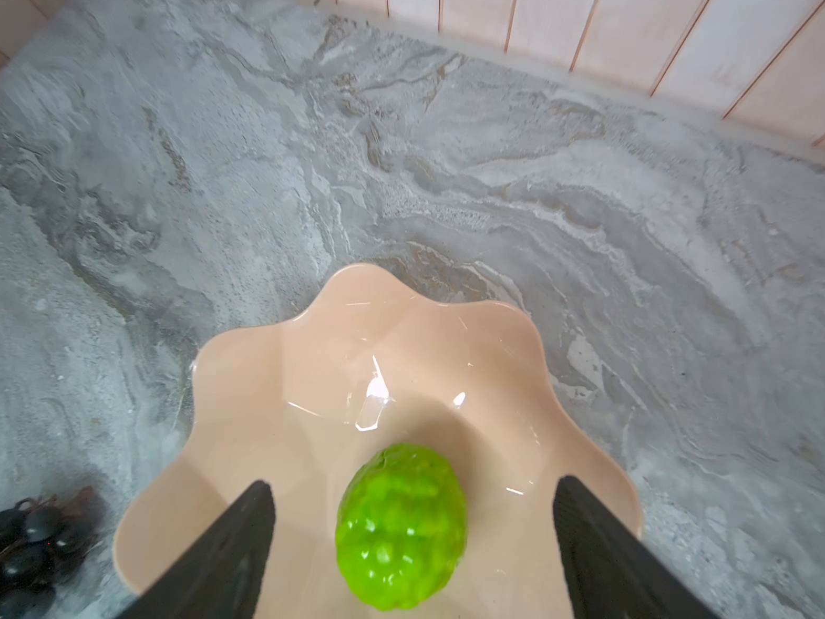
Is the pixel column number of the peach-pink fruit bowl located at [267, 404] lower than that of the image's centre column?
yes

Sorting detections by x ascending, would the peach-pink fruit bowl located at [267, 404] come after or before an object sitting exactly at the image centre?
before

